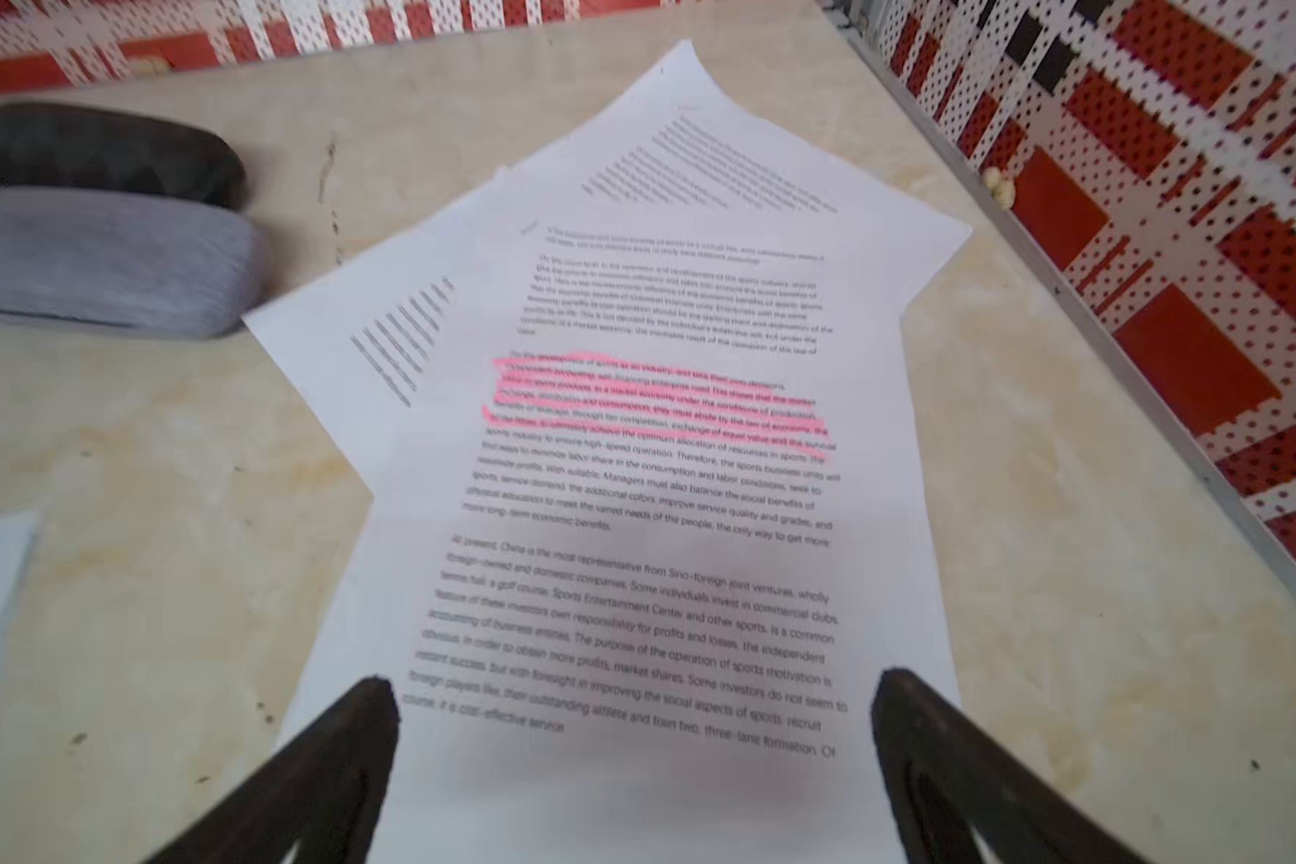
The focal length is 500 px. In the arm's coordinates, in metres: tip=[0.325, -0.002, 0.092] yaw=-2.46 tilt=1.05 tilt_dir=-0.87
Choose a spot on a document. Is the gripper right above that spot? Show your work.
Document: at (635, 595)
Spot straight below the gripper: (637, 747)
Offset right in the image ≈ -0.001 m
Offset up in the image ≈ 0.046 m
Image right, in the arm's axes = (cos(yaw), sin(yaw)) = (cos(-2.46), sin(-2.46)) = (-0.777, -0.630)
Image up, in the arm's axes = (-sin(yaw), cos(yaw)) = (0.630, -0.777)
Move = offset right × image right + offset up × image up = -0.001 × (-0.777, -0.630) + 0.046 × (0.630, -0.777) = (0.030, -0.035) m
Target = tip + move = (0.325, -0.002) + (0.030, -0.035) = (0.355, -0.037) m
Length of the move = √(0.030² + (-0.035)²) = 0.046 m
Lined up (within 0.02 m)? 0.046 ≥ 0.02, so no
